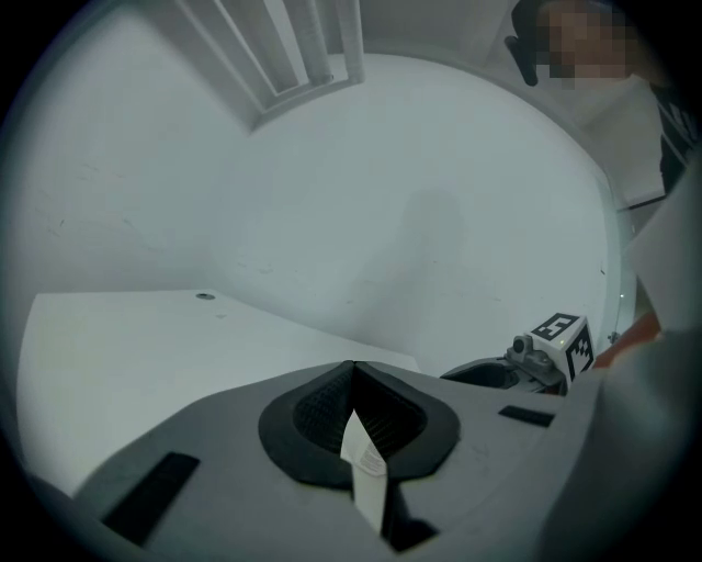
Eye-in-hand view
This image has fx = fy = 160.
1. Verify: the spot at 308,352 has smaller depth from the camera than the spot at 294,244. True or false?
true
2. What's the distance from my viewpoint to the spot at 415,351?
0.538 meters
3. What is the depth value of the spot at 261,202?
0.615 meters
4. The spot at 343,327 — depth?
0.567 meters
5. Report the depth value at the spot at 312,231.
0.587 meters
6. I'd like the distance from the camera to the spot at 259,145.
0.632 meters
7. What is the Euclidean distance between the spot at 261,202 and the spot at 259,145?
0.359 meters
